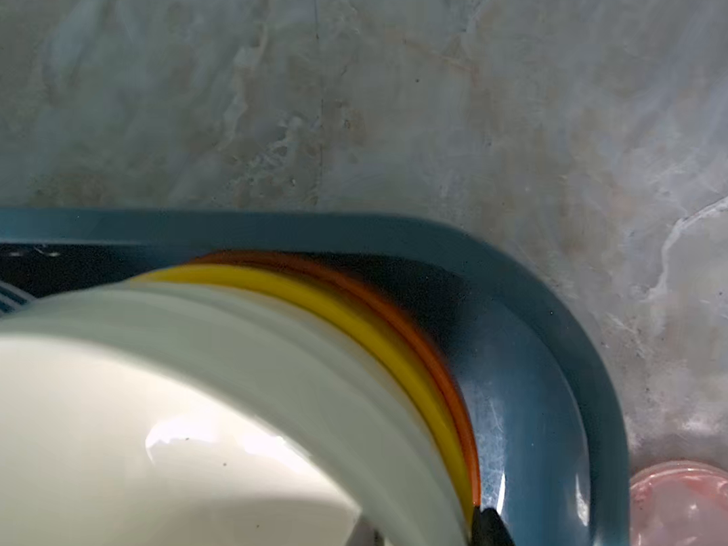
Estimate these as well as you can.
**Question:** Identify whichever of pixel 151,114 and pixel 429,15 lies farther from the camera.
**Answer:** Pixel 151,114.

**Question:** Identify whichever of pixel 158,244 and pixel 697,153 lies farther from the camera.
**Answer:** Pixel 697,153.

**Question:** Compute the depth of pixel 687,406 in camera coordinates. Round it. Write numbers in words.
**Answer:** Fourteen centimetres.

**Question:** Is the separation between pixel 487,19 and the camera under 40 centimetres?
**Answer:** Yes.

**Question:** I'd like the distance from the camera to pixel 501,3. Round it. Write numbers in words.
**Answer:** Fourteen centimetres.

